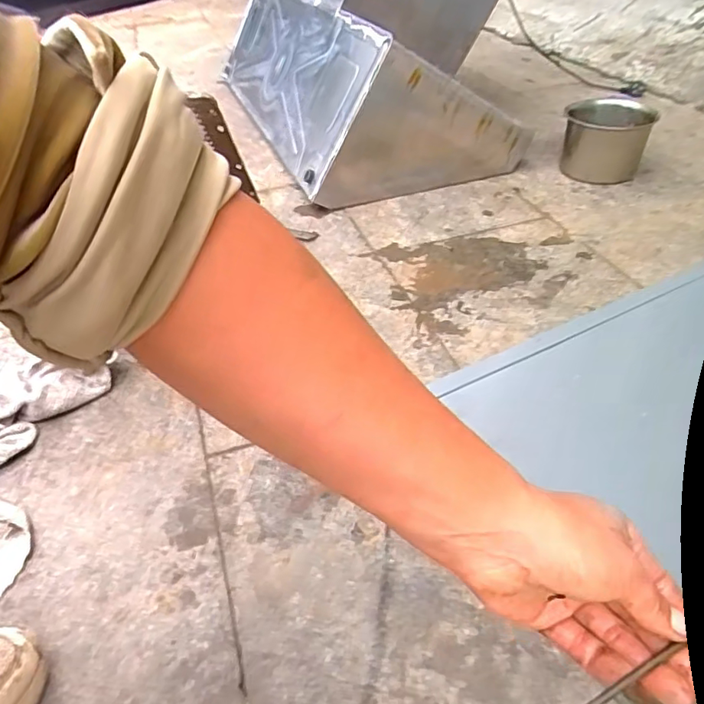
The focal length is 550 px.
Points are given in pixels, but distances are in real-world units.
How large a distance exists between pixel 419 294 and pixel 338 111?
1.242 ft

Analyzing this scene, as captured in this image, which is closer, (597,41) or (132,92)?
(132,92)

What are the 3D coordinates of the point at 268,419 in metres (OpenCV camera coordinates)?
(-0.035, 0.029, 0.231)

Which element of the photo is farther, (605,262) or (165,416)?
(605,262)

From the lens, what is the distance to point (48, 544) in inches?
19.65

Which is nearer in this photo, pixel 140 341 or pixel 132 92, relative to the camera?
pixel 132 92

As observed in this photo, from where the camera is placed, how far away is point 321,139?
96.5 centimetres

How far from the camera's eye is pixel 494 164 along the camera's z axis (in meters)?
1.079

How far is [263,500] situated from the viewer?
0.526 meters

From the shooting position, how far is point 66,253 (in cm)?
18.0

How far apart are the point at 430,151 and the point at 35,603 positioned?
37.00 inches

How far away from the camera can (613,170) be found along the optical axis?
1045 millimetres

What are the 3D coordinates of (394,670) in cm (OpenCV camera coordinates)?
(3.2, 24.0, 41.3)

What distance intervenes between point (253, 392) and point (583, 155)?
103.4cm

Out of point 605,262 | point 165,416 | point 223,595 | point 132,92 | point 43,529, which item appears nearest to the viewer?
point 132,92

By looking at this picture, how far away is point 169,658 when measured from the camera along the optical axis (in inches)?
16.66

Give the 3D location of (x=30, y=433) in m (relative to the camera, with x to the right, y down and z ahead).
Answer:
(-0.346, 0.088, 0.590)

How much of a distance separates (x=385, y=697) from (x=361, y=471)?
0.842ft

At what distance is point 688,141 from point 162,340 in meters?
1.378

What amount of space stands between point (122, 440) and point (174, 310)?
429 millimetres

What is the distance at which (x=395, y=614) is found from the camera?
0.443 m

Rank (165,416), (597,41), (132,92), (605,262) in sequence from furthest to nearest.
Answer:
(597,41) → (605,262) → (165,416) → (132,92)

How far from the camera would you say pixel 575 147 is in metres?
1.045
